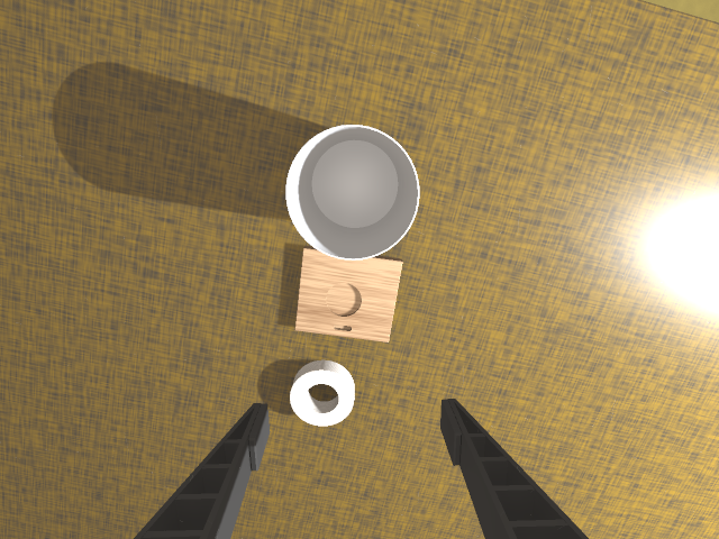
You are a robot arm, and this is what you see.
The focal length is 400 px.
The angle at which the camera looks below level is 74 deg.
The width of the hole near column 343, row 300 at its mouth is 32 millimeters.
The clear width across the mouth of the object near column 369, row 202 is 82 millimeters.
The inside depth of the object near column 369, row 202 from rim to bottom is 92 millimeters.
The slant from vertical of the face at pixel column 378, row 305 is 90 deg.
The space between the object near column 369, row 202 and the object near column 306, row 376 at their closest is 130 millimeters.
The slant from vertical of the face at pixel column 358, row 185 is 90 deg.
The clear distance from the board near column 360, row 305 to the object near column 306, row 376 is 32 millimeters.
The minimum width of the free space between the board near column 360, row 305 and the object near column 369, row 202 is 20 millimeters.
